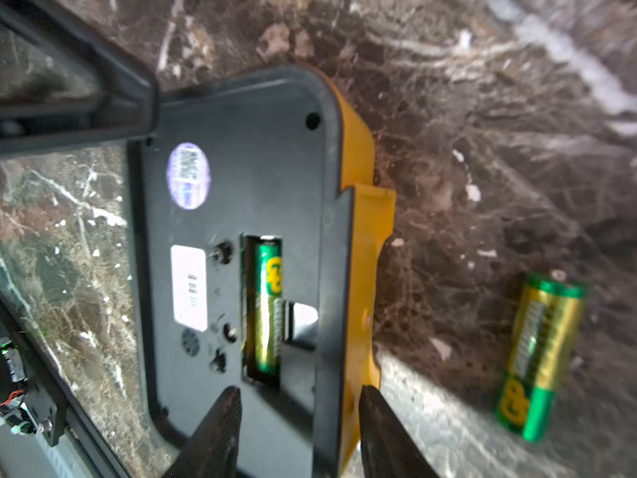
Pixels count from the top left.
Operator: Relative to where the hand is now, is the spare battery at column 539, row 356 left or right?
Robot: The spare battery at column 539, row 356 is positioned to the gripper's right.
